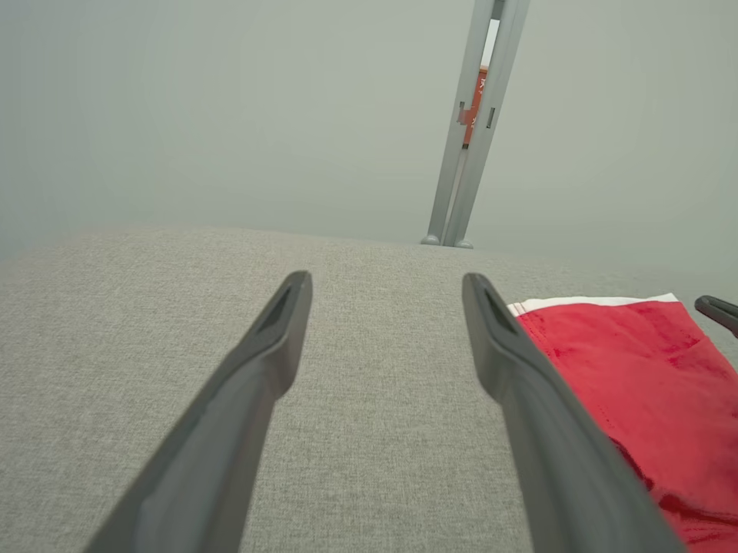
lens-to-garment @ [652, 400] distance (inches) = 8.3
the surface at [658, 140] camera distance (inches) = 26.5
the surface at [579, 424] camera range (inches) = 2.5
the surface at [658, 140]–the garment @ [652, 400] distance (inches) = 27.0
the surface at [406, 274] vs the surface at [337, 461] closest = surface at [337, 461]
